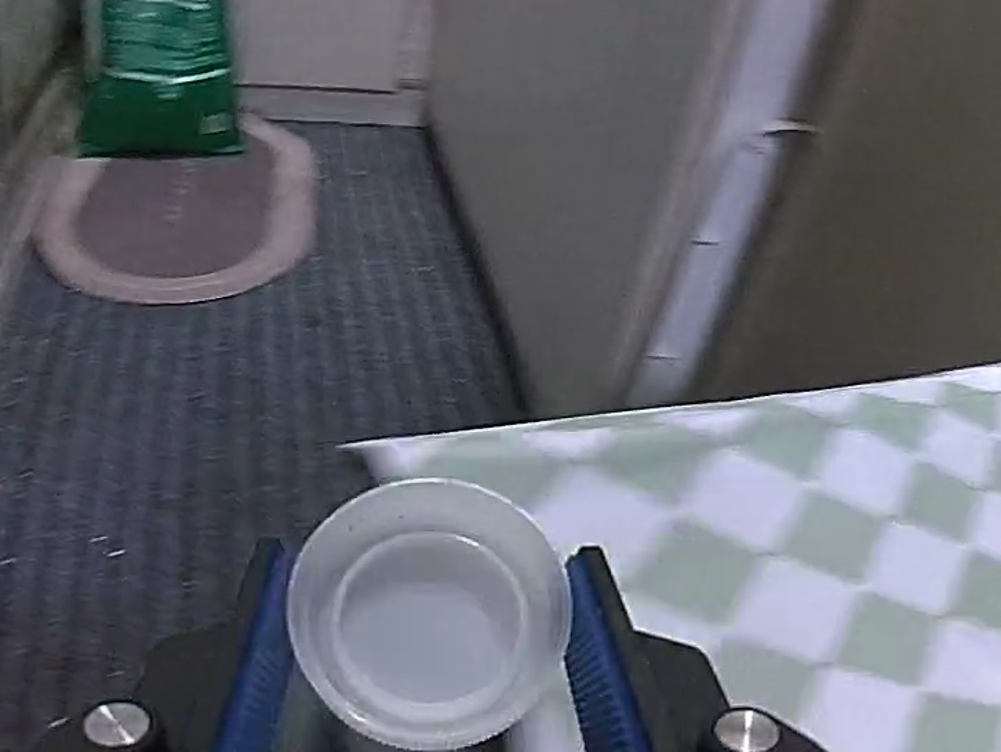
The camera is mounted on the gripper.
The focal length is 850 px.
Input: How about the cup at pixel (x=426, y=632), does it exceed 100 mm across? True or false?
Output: false
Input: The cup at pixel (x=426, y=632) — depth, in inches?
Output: Approximately 4.7 in.
